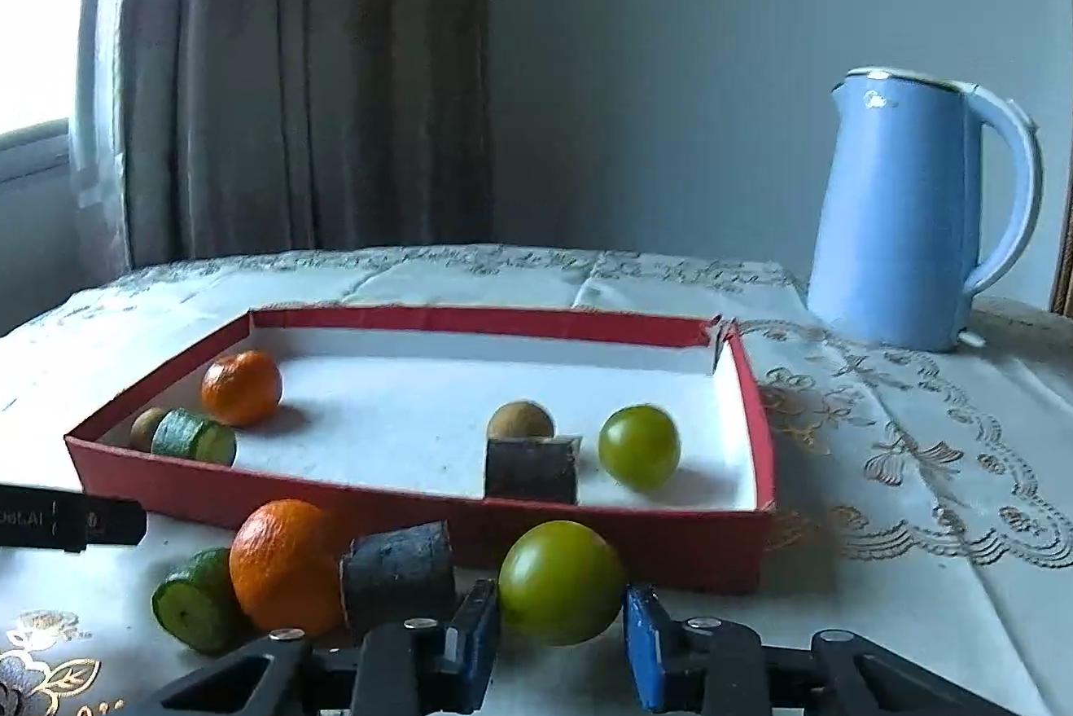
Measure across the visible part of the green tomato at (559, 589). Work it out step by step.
Physical size: about 2.9 cm
Endpoints: (534, 639), (590, 529)
Apparent size = sqrt((590 - 534)^2 + (639 - 529)^2) = 123 px
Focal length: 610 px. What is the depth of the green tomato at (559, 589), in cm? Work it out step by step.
Distance from the camera = focal length * physical size / apparent size = 610 * 2.9 / 123 = 14.4 cm
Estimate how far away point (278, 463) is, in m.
0.26
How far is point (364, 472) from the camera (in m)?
0.26
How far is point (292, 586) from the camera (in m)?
0.16
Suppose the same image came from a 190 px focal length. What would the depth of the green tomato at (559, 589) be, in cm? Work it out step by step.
Distance from the camera = focal length * physical size / apparent size = 190 * 2.9 / 123 = 4.5 cm
